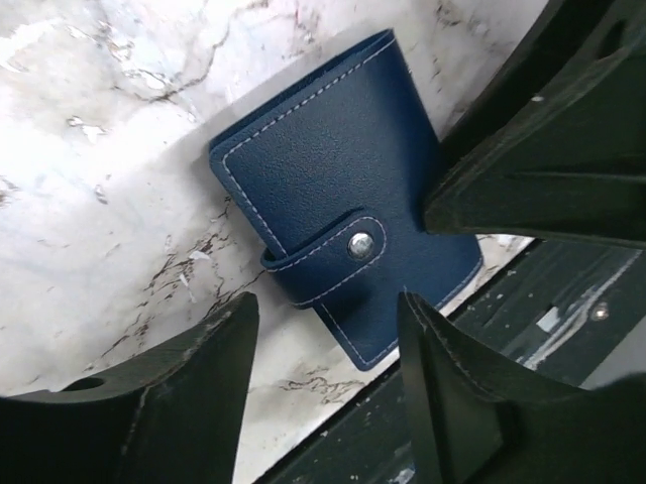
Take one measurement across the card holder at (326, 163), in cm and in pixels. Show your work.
Actual size: about 7.7 cm
Edge pixels: (261, 259), (443, 164)
Size in pixels = sqrt((443 - 261)^2 + (259 - 164)^2) = 205 px
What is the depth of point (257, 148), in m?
0.132
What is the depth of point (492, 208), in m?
0.148
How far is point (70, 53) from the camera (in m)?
0.118
